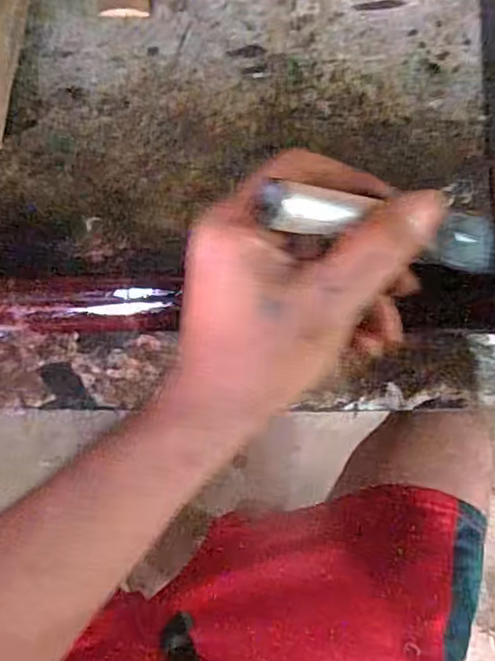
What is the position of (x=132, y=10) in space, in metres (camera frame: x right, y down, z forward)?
(-0.095, -0.263, 0.476)

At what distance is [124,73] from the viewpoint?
1.535ft

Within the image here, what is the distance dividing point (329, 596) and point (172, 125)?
40.7 cm

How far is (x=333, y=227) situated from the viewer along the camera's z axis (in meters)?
0.221

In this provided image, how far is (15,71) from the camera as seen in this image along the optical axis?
0.451m

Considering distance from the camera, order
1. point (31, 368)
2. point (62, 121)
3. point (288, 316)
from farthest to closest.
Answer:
1. point (62, 121)
2. point (31, 368)
3. point (288, 316)

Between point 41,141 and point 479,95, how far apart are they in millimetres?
359

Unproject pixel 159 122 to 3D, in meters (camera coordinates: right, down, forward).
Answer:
(-0.071, -0.167, 0.465)

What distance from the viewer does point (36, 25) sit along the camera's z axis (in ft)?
1.513

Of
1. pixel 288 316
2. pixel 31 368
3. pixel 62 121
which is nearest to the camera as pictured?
pixel 288 316

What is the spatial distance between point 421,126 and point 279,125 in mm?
118

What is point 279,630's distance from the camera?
0.470 m

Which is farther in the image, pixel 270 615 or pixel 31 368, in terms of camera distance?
pixel 270 615

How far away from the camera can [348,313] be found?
220 mm

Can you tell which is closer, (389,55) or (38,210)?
(38,210)

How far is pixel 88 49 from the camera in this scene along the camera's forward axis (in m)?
0.468

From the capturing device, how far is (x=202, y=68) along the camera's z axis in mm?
475

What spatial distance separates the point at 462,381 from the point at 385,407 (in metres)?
0.065

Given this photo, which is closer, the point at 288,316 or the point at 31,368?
the point at 288,316

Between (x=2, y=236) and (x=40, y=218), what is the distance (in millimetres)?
31

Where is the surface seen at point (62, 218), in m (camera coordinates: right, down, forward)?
(-0.142, -0.085, 0.443)

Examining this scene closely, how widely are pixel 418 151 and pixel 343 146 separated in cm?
6.3

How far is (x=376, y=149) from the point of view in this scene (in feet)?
1.549
